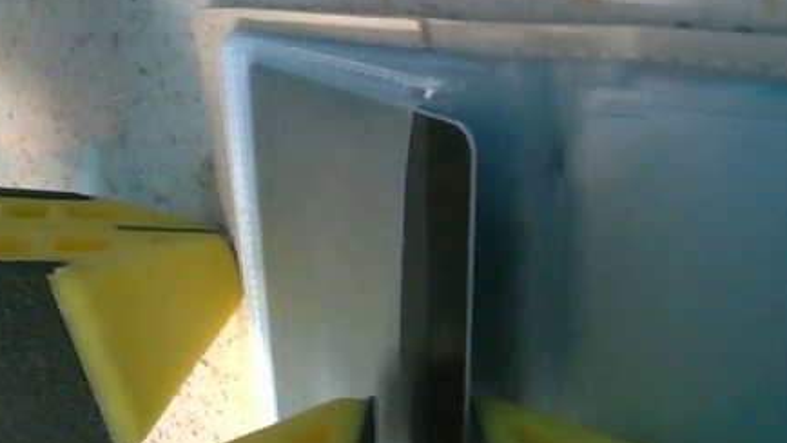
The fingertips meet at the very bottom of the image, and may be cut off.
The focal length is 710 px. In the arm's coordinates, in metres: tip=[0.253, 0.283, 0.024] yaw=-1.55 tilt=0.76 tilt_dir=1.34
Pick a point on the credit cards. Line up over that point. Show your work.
Credit cards: at (436, 273)
Going straight down, the gripper lands at: (429, 429)
Gap right in the image ≈ -0.001 m
Gap up in the image ≈ 0.021 m
Image right, in the arm's axes = (cos(yaw), sin(yaw)) = (cos(-1.55), sin(-1.55)) = (0.021, -1.000)
Image up, in the arm's axes = (-sin(yaw), cos(yaw)) = (1.000, 0.021)
Move = gap right × image right + gap up × image up = -0.001 × (0.021, -1.000) + 0.021 × (1.000, 0.021) = (0.021, 0.001) m
Goal = tip + move = (0.253, 0.283) + (0.021, 0.001) = (0.274, 0.284) m
Distance to move = √(0.021² + 0.001²) = 0.021 m
Lined up before moving (within 0.02 m)? 0.021 ≥ 0.02, so no
